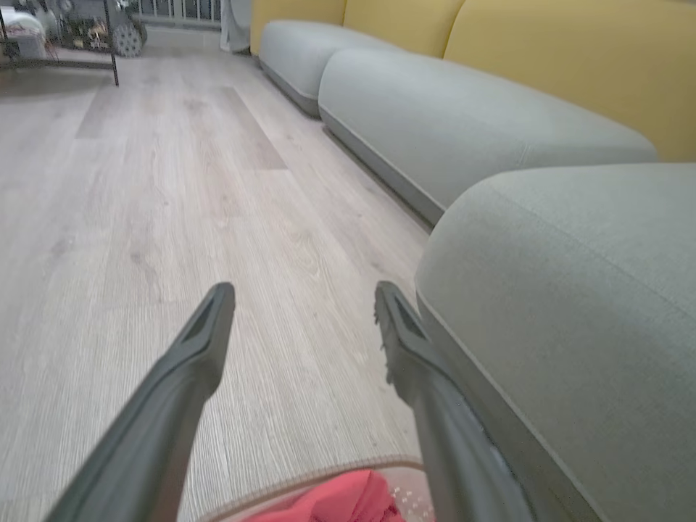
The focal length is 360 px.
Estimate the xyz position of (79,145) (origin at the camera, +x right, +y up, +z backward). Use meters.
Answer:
(-0.928, 0.401, -1.116)

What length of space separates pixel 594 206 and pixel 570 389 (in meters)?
0.229

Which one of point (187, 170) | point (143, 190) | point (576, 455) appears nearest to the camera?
point (576, 455)

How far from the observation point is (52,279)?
0.651 metres

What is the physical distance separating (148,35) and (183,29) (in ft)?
0.975

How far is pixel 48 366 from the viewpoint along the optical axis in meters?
0.516

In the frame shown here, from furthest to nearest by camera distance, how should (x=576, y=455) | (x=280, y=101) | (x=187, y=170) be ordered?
(x=280, y=101) → (x=187, y=170) → (x=576, y=455)

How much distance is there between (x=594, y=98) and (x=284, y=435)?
4.270 feet

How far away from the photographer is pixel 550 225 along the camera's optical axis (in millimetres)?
456

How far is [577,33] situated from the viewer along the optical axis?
1.156 metres

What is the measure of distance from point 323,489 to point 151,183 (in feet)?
3.229

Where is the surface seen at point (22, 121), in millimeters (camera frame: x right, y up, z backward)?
(-1254, 538, -1200)

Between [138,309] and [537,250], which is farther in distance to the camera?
[138,309]

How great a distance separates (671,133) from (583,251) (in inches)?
34.65

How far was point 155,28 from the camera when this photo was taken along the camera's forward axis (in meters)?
2.735

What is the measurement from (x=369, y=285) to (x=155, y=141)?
1.013m

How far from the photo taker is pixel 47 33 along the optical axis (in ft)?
6.970

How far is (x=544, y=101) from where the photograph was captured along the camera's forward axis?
3.500 ft

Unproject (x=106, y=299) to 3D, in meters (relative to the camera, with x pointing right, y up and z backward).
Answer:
(-0.465, -0.076, -0.642)

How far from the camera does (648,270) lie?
385 mm

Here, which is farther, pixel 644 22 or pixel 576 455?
pixel 644 22

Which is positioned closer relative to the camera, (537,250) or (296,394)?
(537,250)

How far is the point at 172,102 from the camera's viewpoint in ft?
5.299
